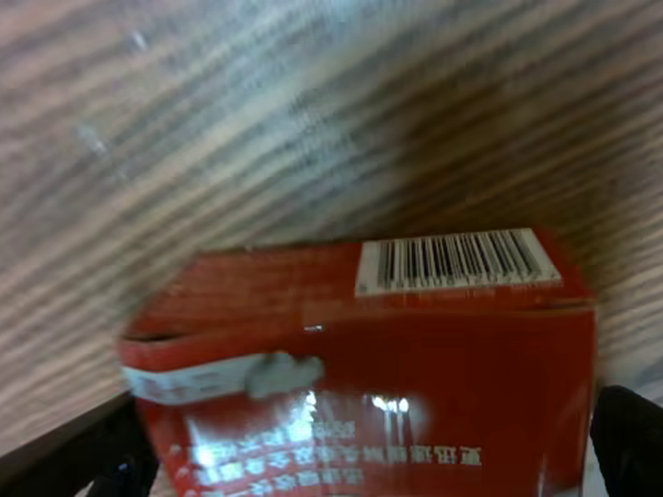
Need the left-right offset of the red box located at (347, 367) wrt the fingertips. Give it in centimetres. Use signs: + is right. -0.3
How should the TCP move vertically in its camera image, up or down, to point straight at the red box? up
